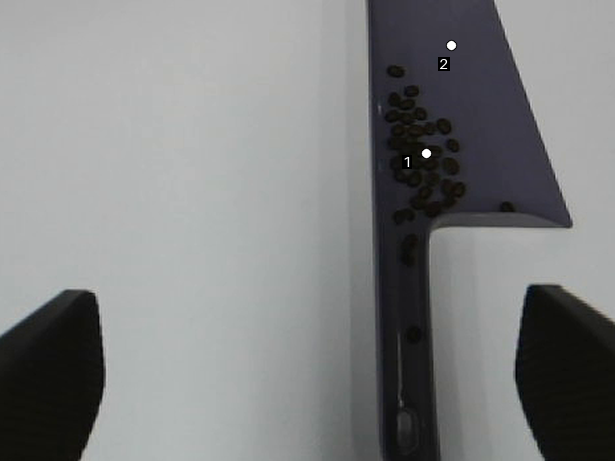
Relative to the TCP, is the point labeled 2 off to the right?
Yes.

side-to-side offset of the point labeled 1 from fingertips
8.0 cm to the right.

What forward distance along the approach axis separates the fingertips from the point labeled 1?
29.4 cm.

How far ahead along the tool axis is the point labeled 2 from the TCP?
35.5 cm.

